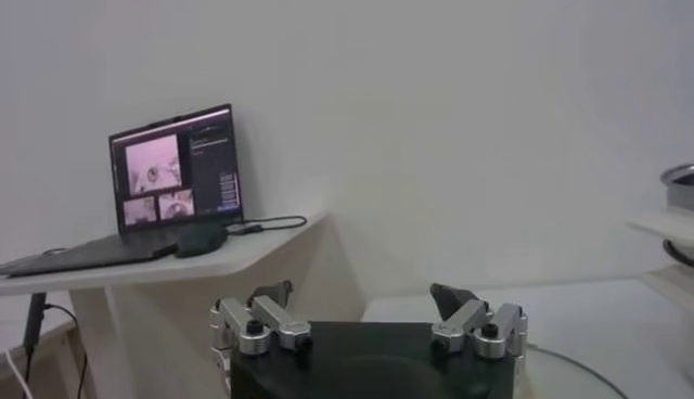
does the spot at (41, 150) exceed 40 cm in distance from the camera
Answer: Yes
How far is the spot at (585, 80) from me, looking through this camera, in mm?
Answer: 603 mm
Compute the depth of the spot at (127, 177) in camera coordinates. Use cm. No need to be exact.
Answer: 84 cm
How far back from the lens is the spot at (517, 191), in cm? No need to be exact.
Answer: 66 cm
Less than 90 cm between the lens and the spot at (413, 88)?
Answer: Yes
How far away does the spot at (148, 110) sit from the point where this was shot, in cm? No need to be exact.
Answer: 84 cm
